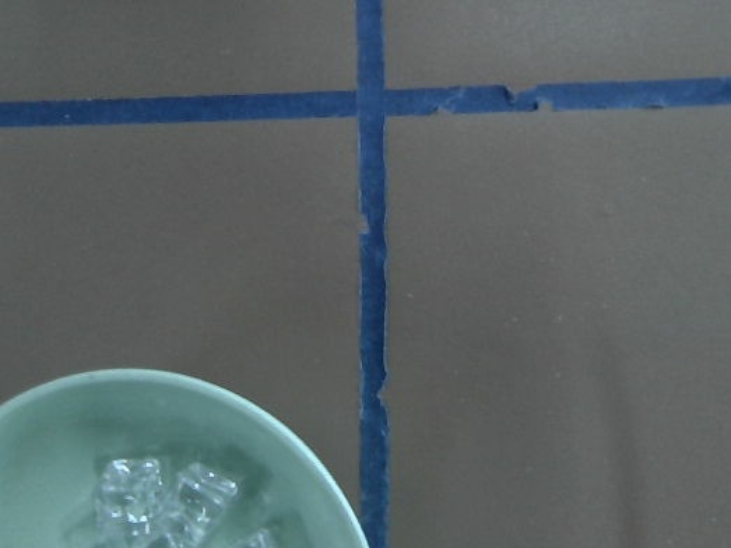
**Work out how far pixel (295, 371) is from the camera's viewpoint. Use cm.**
It's 22.6 cm away.

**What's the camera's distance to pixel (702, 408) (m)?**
It's 0.219 m away.

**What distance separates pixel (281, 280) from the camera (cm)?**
22.9 cm.

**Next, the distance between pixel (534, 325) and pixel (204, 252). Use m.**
They're about 0.119 m apart.

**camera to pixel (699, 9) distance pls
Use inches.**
9.0 in.

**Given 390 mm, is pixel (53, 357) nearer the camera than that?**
Yes

